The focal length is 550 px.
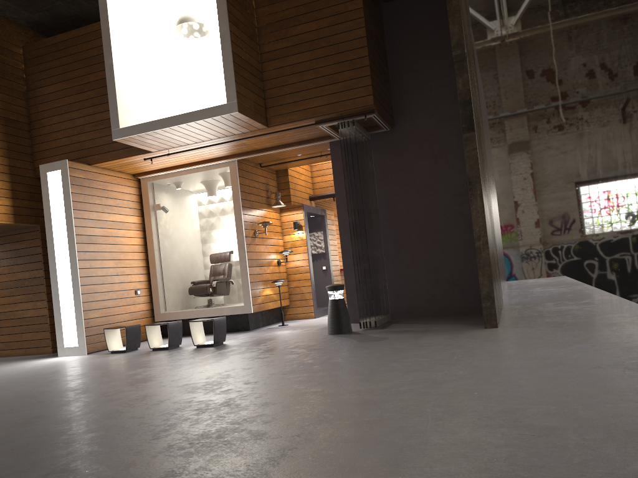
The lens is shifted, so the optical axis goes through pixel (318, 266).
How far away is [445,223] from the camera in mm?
8595

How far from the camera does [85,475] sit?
2.62m

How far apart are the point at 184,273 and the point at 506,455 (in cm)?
947

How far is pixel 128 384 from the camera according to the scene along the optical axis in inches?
205

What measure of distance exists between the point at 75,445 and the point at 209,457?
1.02m

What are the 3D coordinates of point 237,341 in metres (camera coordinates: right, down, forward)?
(-1.22, 1.11, 8.19)

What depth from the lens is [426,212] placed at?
869 cm

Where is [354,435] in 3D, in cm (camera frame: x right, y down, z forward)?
(18, 86, 280)

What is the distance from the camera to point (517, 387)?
3.44 meters

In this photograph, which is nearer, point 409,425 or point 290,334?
point 409,425

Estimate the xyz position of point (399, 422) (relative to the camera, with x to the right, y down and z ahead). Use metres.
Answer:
(0.43, 0.83, 2.93)

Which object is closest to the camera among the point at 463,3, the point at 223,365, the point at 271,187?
the point at 223,365

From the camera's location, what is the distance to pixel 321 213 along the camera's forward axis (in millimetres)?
12054

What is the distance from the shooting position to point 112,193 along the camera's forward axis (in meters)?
9.58

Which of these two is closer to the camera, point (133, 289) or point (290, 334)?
point (290, 334)

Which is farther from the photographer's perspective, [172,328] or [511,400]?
[172,328]

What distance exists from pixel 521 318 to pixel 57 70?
8.36 metres

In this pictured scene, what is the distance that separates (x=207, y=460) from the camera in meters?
2.64

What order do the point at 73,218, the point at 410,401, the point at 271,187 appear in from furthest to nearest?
the point at 271,187 → the point at 73,218 → the point at 410,401

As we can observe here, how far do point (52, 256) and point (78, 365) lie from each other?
2.39 meters

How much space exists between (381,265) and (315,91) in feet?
9.04

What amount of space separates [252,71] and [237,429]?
5.89 metres

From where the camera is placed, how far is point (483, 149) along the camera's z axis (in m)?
8.68
